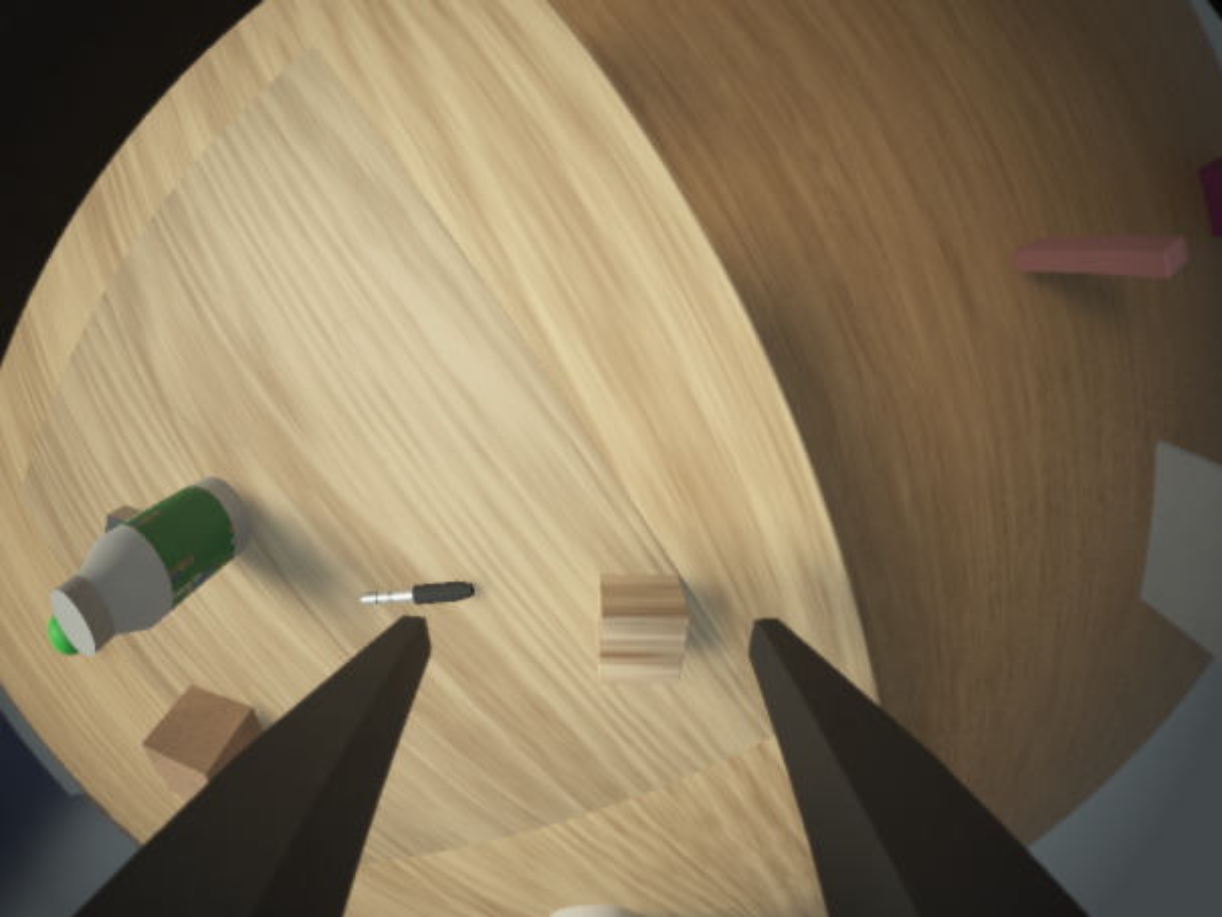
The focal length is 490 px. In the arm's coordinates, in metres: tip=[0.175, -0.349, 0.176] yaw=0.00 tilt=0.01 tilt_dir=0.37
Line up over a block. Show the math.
Block: pixel (641, 629)
Going straight down, the gripper lands at: (587, 500)
Gap right in the image ≈ 0.021 m
Gap up in the image ≈ -0.041 m
Image right, in the arm's axes = (cos(yaw), sin(yaw)) = (cos(0.00), sin(0.00)) = (1.000, 0.000)
Image up, in the arm's axes = (-sin(yaw), cos(yaw)) = (0.000, 1.000)
Move = gap right × image right + gap up × image up = 0.021 × (1.000, 0.000) + (-0.041) × (0.000, 1.000) = (0.021, -0.041) m
Goal = tip + move = (0.175, -0.349) + (0.021, -0.041) = (0.196, -0.390) m
Length of the move = √(0.021² + (-0.041)²) = 0.046 m
Lined up before the move (within 0.02 m)? 0.046 ≥ 0.02, so no
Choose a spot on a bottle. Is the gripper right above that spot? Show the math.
Bottle: pixel (152, 564)
Going straight down, the gripper lands at: (587, 500)
Gap right in the image ≈ -0.177 m
Gap up in the image ≈ -0.002 m
Image right, in the arm's axes = (cos(yaw), sin(yaw)) = (cos(0.00), sin(0.00)) = (1.000, 0.000)
Image up, in the arm's axes = (-sin(yaw), cos(yaw)) = (0.000, 1.000)
Move = gap right × image right + gap up × image up = -0.177 × (1.000, 0.000) + (-0.002) × (0.000, 1.000) = (-0.177, -0.002) m
Goal = tip + move = (0.175, -0.349) + (-0.177, -0.002) = (-0.002, -0.351) m
Length of the move = √((-0.177)² + (-0.002)²) = 0.177 m
Lined up (within 0.02 m)? 0.177 ≥ 0.02, so no
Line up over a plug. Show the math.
Plug: pixel (423, 594)
Going straight down, the gripper lands at: (587, 500)
Gap right in the image ≈ -0.077 m
Gap up in the image ≈ -0.044 m
Image right, in the arm's axes = (cos(yaw), sin(yaw)) = (cos(0.00), sin(0.00)) = (1.000, 0.000)
Image up, in the arm's axes = (-sin(yaw), cos(yaw)) = (0.000, 1.000)
Move = gap right × image right + gap up × image up = -0.077 × (1.000, 0.000) + (-0.044) × (0.000, 1.000) = (-0.077, -0.044) m
Goal = tip + move = (0.175, -0.349) + (-0.077, -0.044) = (0.098, -0.393) m
Length of the move = √((-0.077)² + (-0.044)²) = 0.089 m
Lined up before the move (within 0.02 m)? 0.089 ≥ 0.02, so no
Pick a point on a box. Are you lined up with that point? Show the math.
Box: pixel (198, 740)
Going straight down, the gripper lands at: (587, 500)
Gap right in the image ≈ -0.250 m
Gap up in the image ≈ -0.152 m
Image right, in the arm's axes = (cos(yaw), sin(yaw)) = (cos(0.00), sin(0.00)) = (1.000, 0.000)
Image up, in the arm's axes = (-sin(yaw), cos(yaw)) = (0.000, 1.000)
Move = gap right × image right + gap up × image up = -0.250 × (1.000, 0.000) + (-0.152) × (0.000, 1.000) = (-0.250, -0.152) m
Goal = tip + move = (0.175, -0.349) + (-0.250, -0.152) = (-0.075, -0.501) m
Length of the move = √((-0.250)² + (-0.152)²) = 0.293 m
Lined up (within 0.02 m)? 0.293 ≥ 0.02, so no
